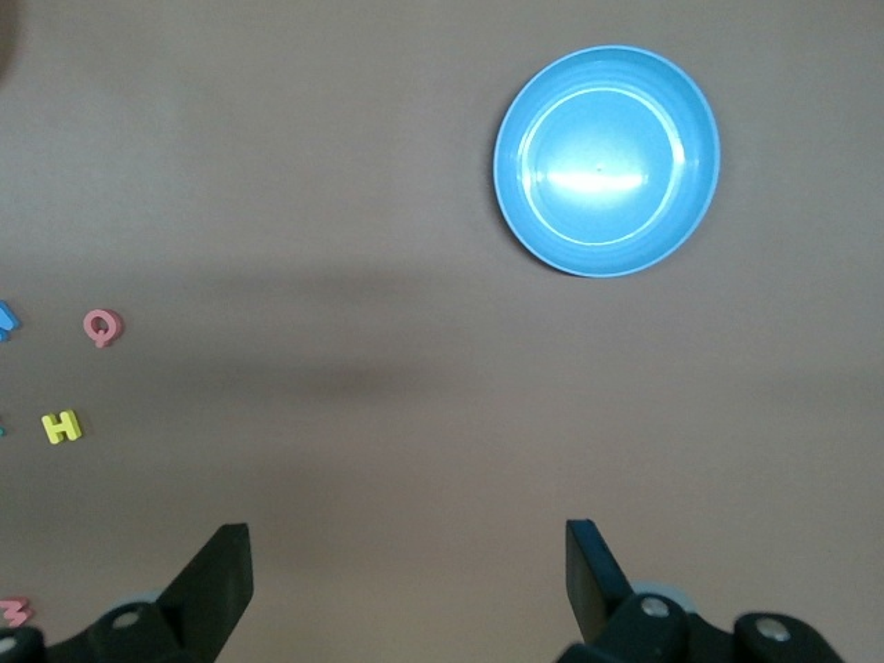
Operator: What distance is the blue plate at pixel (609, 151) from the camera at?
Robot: 484 mm.
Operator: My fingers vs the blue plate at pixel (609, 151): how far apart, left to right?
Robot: 164 mm right, approximately.
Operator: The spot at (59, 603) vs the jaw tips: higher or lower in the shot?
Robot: In the shot, the spot at (59, 603) appears lower than the jaw tips.
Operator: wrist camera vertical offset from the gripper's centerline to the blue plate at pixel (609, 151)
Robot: 187 mm up relative to the gripper axis.
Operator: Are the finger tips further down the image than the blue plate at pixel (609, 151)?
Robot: Yes.
